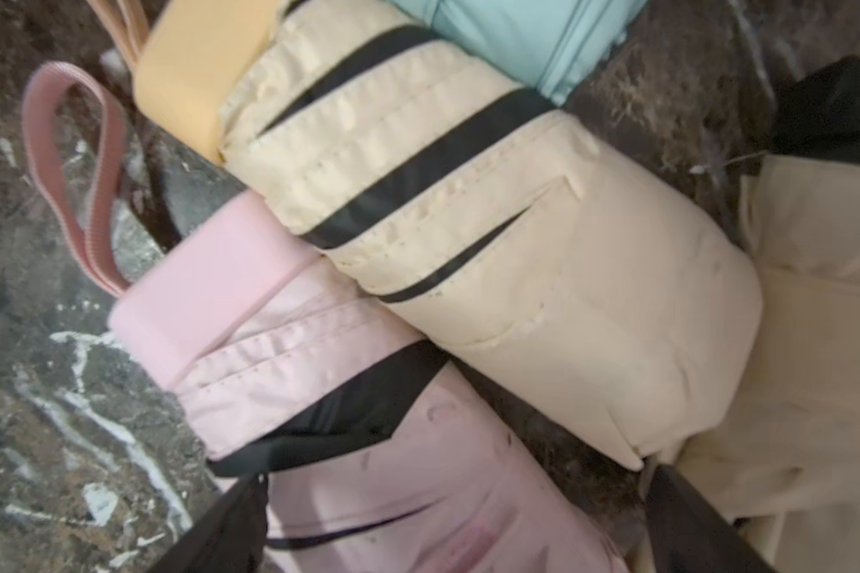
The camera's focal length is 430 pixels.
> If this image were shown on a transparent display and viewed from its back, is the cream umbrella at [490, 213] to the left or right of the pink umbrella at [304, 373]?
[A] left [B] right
[A]
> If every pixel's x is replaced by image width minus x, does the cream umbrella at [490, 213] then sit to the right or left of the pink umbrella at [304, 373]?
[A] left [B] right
[A]
